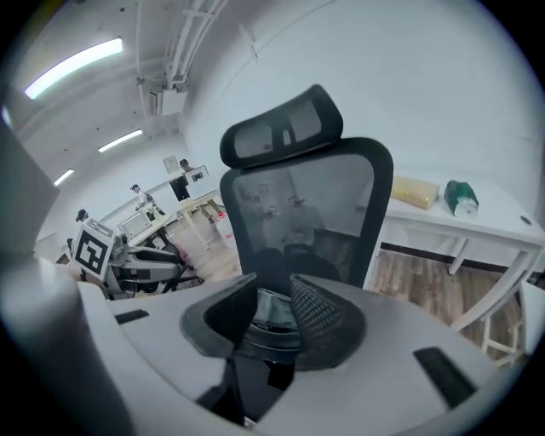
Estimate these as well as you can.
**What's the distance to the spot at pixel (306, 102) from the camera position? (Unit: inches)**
The depth is 9.6 inches.

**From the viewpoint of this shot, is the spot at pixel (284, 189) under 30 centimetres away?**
No.

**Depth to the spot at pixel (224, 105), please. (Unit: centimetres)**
That's 156.6 centimetres.

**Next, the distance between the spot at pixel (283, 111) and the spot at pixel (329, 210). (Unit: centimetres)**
It comes to 30.8 centimetres.

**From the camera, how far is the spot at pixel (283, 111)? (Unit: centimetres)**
About 30.9 centimetres.

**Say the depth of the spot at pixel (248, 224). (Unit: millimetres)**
It's about 472 millimetres away.

